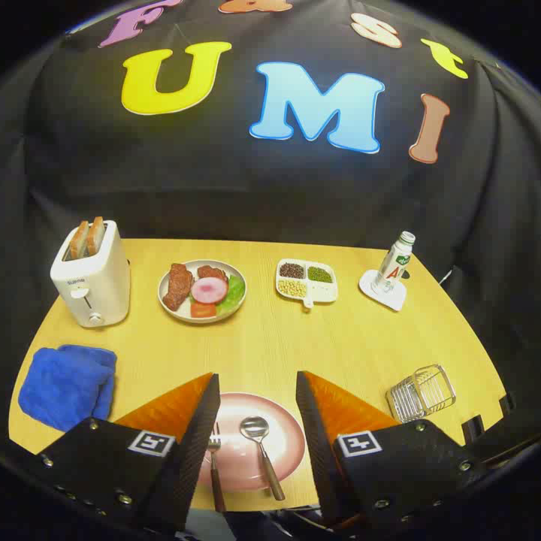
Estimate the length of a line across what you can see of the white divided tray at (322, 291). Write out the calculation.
Actual size ≈ 16.7 cm
Edge pixels: (275, 279), (337, 288)
Size in pixels = √((337 − 275)² + (288 − 279)²) = 63 px
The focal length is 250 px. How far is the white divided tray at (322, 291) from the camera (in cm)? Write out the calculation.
Distance = focal length × actual size ÷ size in pixels = 250 × 16.7 ÷ 63 = 66.3 cm
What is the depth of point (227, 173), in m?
0.616
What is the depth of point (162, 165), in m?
0.572
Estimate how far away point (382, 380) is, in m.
0.421
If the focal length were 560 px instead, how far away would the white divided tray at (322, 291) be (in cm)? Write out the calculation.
Distance = focal length × actual size ÷ size in pixels = 560 × 16.7 ÷ 63 = 148.4 cm
